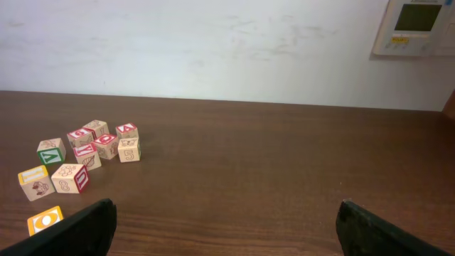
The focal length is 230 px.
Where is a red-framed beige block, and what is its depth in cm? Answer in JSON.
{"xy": [72, 178], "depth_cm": 31.6}
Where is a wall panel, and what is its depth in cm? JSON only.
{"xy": [416, 25], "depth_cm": 53.8}
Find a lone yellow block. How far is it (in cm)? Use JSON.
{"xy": [45, 220], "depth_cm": 25.6}
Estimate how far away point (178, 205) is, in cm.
32.0
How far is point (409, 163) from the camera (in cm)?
42.3
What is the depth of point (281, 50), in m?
0.582
